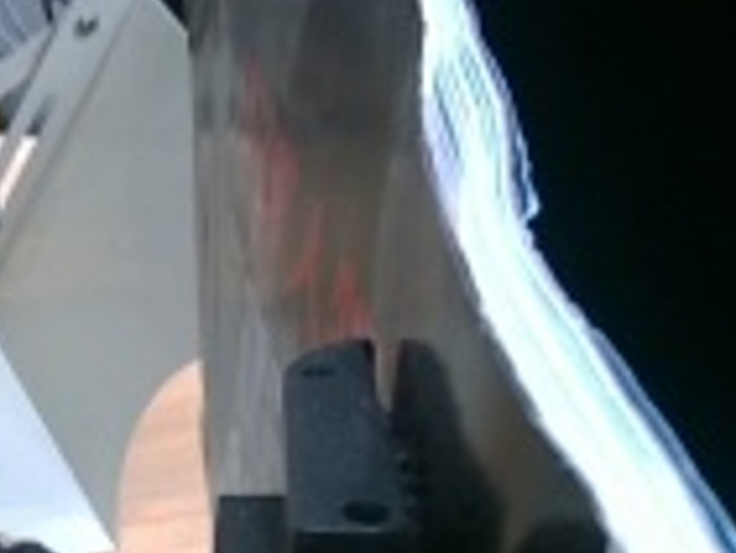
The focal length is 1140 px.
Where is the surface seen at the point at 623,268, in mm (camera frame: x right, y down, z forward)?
(302, -6, 1386)

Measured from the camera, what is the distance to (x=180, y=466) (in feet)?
1.617

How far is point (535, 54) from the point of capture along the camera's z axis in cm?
149.1

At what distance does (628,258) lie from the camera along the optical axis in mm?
1384

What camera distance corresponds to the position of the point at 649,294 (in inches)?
53.59

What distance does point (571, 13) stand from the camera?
1451 mm

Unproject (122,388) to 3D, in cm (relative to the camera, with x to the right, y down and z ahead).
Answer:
(-9.5, 4.4, 43.1)

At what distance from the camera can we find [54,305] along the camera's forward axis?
45.6cm

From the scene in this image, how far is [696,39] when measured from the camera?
132.6 cm

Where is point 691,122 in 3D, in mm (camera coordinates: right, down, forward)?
(362, -171, 1330)

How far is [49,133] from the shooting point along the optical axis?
447mm

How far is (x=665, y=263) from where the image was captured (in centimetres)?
134.9
